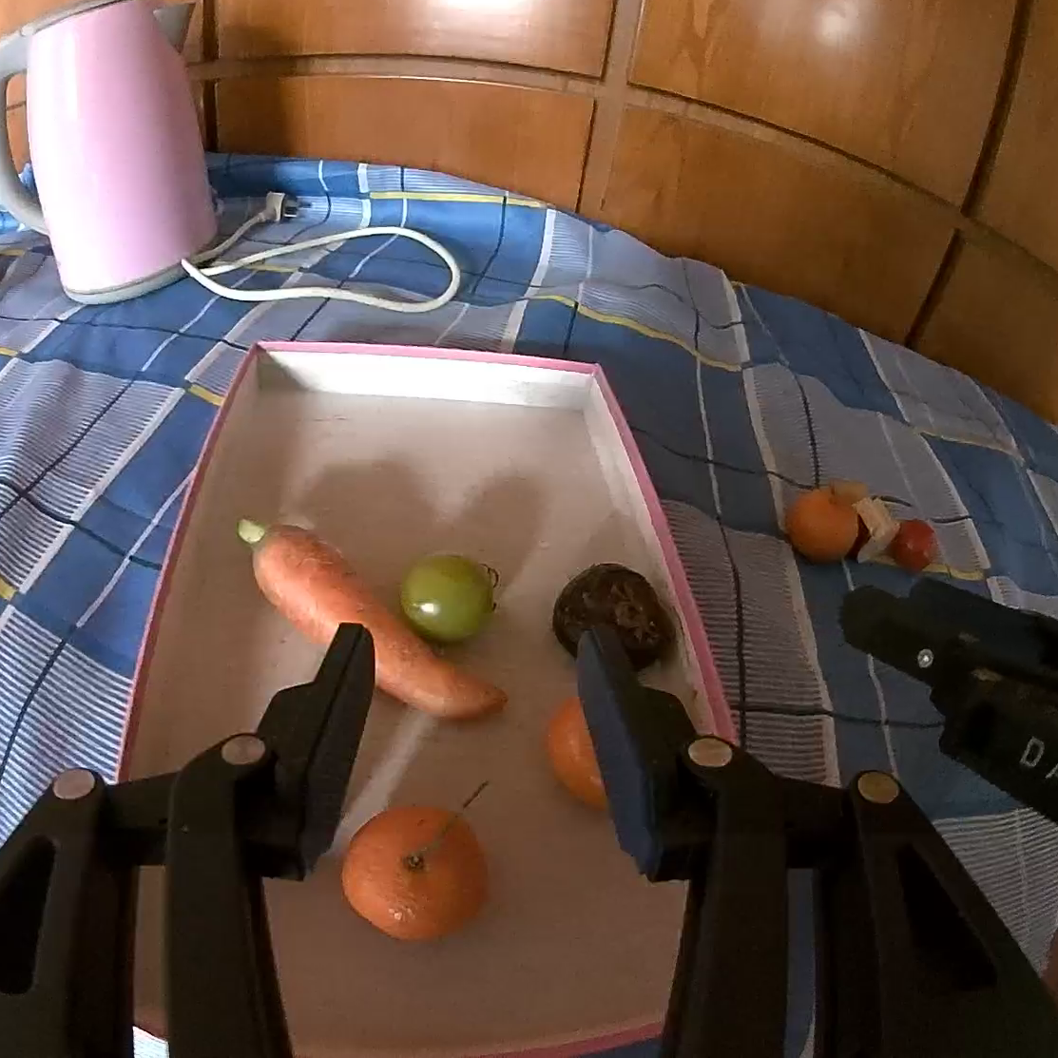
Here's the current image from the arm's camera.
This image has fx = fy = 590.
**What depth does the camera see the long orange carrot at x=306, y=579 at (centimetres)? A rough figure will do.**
Approx. 19 centimetres

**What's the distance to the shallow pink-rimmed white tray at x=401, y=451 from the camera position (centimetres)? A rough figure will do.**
Approx. 28 centimetres

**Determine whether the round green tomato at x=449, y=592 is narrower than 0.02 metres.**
No

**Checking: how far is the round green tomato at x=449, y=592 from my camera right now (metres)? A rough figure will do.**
Approx. 0.20 metres

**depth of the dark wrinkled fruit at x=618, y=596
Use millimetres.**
Approx. 206 millimetres

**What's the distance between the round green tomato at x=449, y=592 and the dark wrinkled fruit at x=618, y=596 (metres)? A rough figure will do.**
Approx. 0.06 metres

